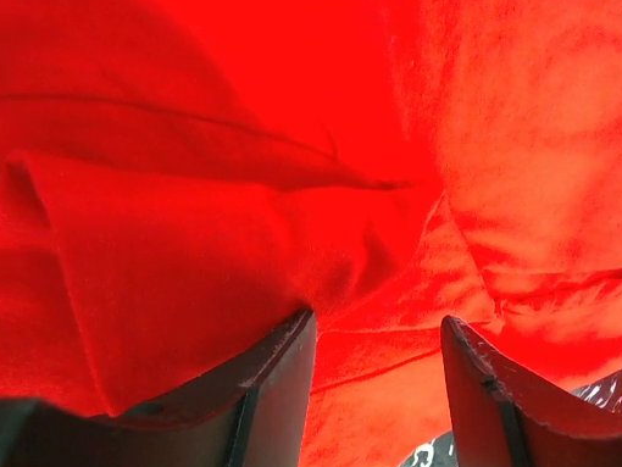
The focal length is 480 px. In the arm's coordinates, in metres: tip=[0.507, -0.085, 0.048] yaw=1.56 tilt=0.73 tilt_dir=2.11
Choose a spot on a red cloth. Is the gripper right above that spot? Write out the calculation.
Red cloth: at (390, 149)
Going straight down, the gripper lands at: (359, 311)
Error right in the image ≈ 0.023 m
Error up in the image ≈ 0.046 m
Image right, in the arm's axes = (cos(yaw), sin(yaw)) = (cos(1.56), sin(1.56)) = (0.011, 1.000)
Image up, in the arm's axes = (-sin(yaw), cos(yaw)) = (-1.000, 0.011)
Move = error right * image right + error up * image up = 0.023 * (0.011, 1.000) + 0.046 * (-1.000, 0.011) = (-0.046, 0.024) m
New position = tip + move = (0.507, -0.085) + (-0.046, 0.024) = (0.461, -0.061) m
Distance to move = sqrt((-0.046)^2 + 0.024^2) = 0.052 m
Lined up (within 0.02 m)? 0.052 >= 0.02, so no
